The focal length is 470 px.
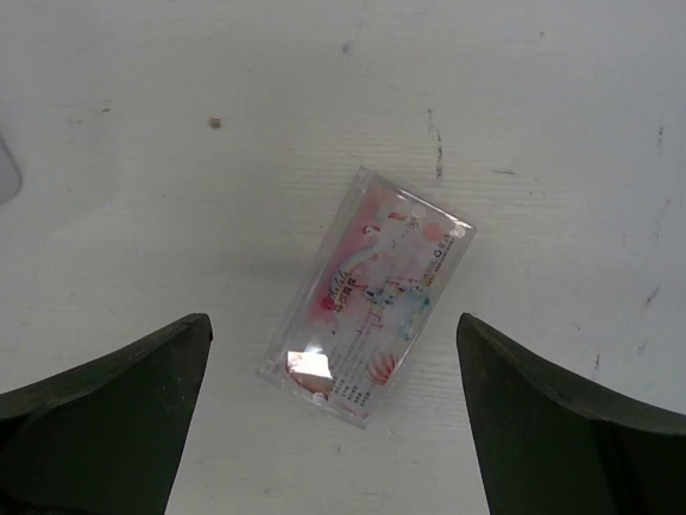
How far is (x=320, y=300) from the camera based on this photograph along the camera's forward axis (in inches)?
8.84

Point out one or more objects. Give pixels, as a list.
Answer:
- clear pinkish packet [369,295]

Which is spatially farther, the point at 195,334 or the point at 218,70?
the point at 218,70

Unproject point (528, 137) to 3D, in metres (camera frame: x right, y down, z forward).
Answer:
(0.089, -0.058, 0.224)

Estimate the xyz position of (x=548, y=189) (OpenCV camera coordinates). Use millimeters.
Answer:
(100, -33, 226)

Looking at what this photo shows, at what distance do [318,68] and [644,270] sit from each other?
0.620ft

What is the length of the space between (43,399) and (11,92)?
0.223 meters

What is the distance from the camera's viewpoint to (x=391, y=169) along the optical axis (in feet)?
0.753

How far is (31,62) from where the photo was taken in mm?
236

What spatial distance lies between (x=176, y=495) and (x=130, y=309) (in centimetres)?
10.8

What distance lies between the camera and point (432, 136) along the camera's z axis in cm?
22.7

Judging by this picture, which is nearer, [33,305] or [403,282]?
[403,282]

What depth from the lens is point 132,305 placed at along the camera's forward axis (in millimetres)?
246

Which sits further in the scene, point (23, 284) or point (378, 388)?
point (23, 284)

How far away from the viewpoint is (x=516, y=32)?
0.720 feet

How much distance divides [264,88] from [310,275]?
0.094 m

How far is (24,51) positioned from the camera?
23.6cm

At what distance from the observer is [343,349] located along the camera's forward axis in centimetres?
22.7
